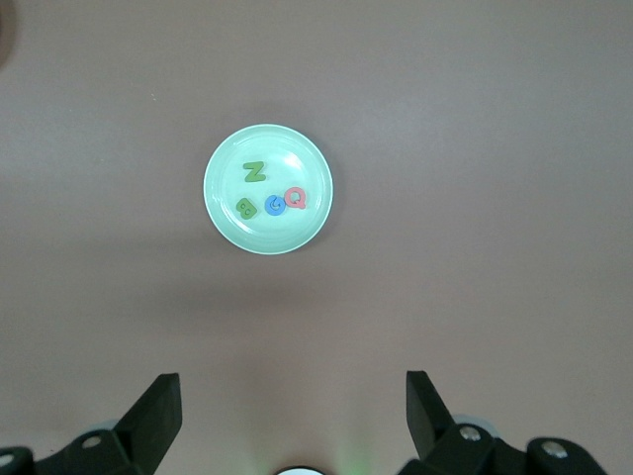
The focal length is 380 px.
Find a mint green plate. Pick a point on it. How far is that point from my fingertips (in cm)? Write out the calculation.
Where the fingertips would meet: pixel (293, 378), depth ~ 16.4 cm
Mint green plate: pixel (269, 188), depth ~ 60.5 cm
Forward = object depth - fingertip depth = 60.5 - 16.4 = 44.1 cm
Right of the fingertips ~ -6.7 cm
Down from the fingertips ~ -14.0 cm
Distance = sqrt(forward**2 + right**2 + down**2) = sqrt(44.1**2 + (-6.7)**2 + (-14.0)**2) = 46.8 cm
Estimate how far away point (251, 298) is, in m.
0.641
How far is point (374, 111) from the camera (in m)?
0.586
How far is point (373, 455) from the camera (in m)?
0.687
